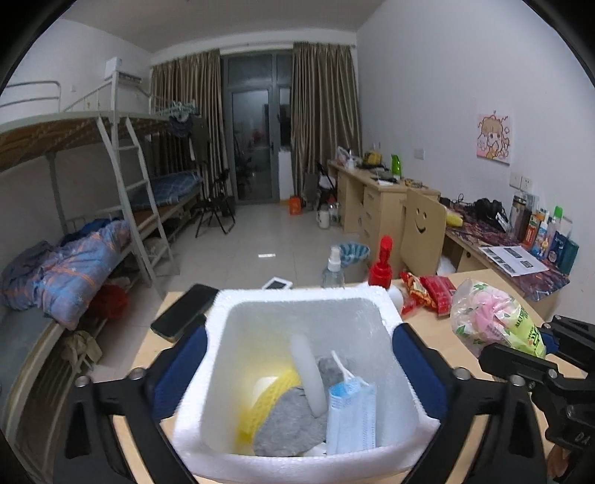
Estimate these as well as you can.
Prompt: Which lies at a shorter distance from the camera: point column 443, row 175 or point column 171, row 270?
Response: Going with point column 443, row 175.

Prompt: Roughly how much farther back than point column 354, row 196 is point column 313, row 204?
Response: 80 cm farther.

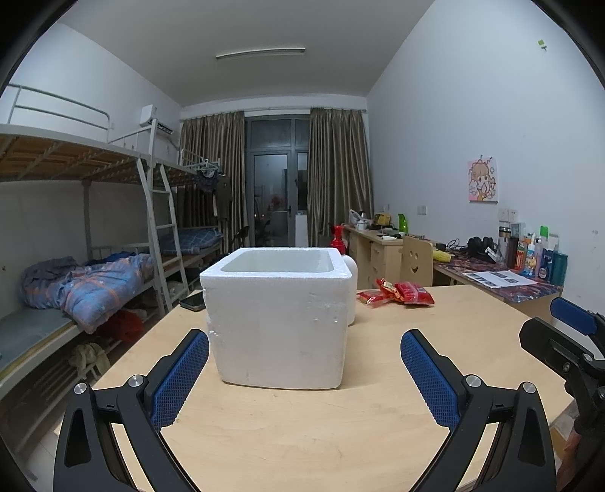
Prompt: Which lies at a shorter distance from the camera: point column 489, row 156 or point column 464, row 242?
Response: Going with point column 489, row 156.

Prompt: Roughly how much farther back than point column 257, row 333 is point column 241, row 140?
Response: 317 cm farther.

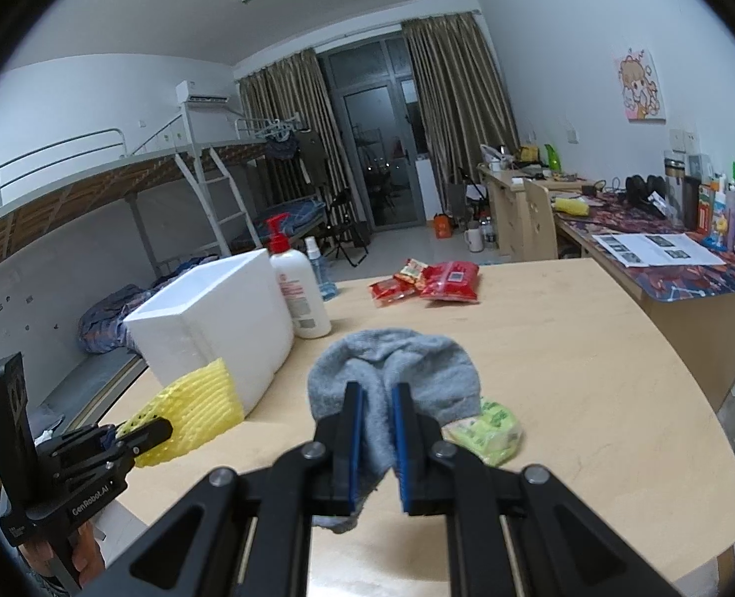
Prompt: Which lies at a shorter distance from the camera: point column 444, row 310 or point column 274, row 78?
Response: Going with point column 444, row 310.

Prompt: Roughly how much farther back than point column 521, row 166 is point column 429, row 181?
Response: 126 cm farther.

